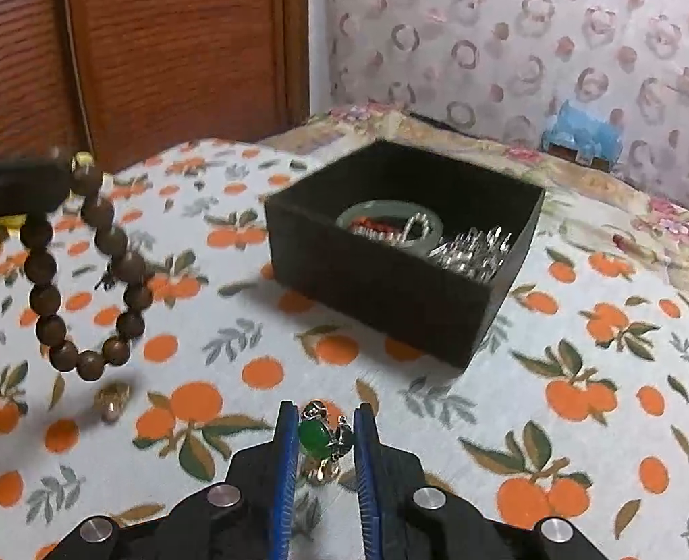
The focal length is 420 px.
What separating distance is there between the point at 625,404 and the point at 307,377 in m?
0.173

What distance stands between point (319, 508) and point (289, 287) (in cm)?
13.7

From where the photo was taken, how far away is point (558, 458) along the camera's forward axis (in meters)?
0.159

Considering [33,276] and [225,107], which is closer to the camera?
[33,276]

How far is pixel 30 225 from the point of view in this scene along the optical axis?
4.51 inches

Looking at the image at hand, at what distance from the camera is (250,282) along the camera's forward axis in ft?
0.835

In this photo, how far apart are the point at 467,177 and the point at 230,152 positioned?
270 millimetres

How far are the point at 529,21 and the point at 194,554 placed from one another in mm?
2136

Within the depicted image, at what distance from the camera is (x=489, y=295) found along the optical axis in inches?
6.60

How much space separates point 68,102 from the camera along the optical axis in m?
0.717

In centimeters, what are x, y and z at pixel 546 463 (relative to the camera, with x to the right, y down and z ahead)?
(9.2, 8.0, 15.8)

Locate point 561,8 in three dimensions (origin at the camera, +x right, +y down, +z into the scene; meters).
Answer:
(0.996, -1.264, 1.412)

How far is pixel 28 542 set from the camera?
0.114 meters

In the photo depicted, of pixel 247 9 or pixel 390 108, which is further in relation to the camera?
pixel 390 108

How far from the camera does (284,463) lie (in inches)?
3.57

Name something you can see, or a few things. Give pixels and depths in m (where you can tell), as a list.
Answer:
- green-stone ring [315,437]
- black box [382,291]: 0.203 m
- table [597,434]: 0.167 m
- small golden charm [112,399]: 0.181 m

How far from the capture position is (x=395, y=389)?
0.193 m
